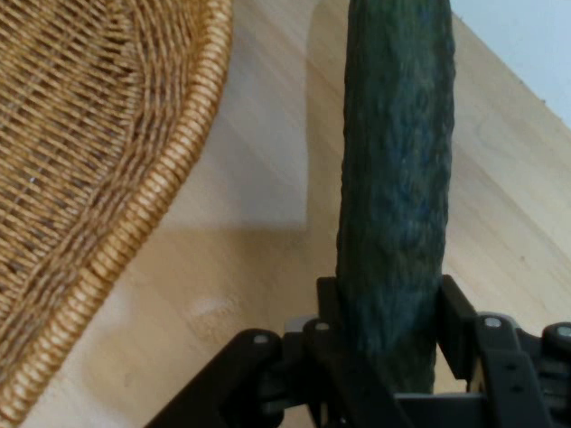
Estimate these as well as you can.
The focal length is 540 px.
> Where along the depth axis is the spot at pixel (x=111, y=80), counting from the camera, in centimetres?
Looks like 24.3 cm.
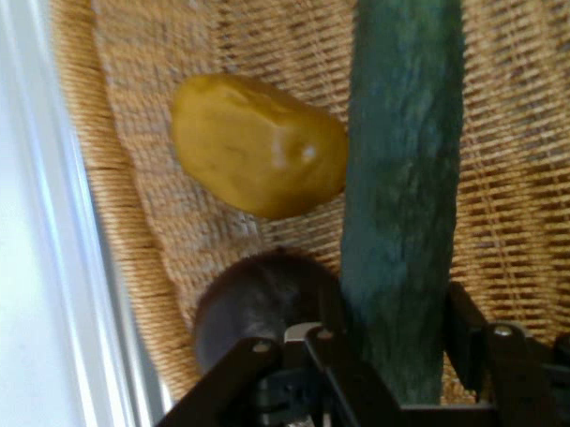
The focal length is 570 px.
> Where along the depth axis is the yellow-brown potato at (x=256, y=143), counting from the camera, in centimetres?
Looks like 25.7 cm.
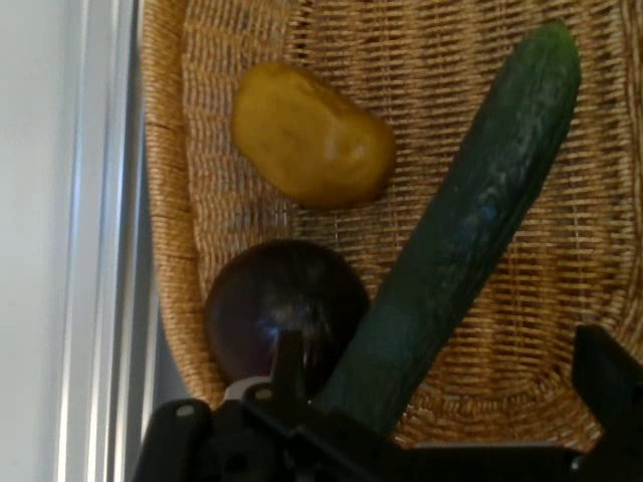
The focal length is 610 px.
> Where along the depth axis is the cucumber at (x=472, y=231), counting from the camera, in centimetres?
Looks like 25.0 cm.
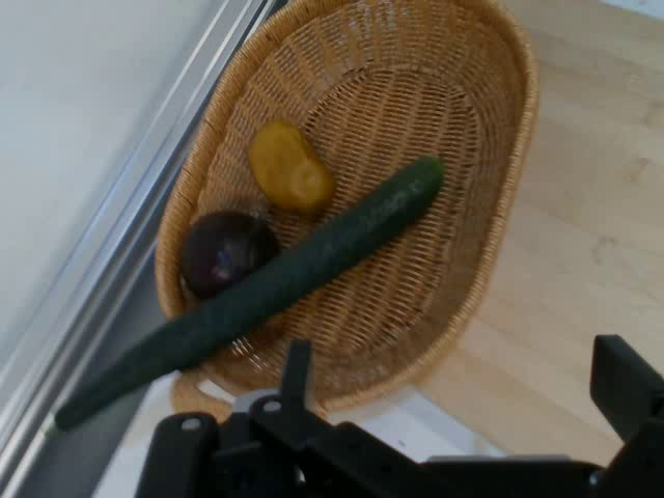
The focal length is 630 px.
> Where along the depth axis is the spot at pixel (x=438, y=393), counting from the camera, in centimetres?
Looks like 45.0 cm.
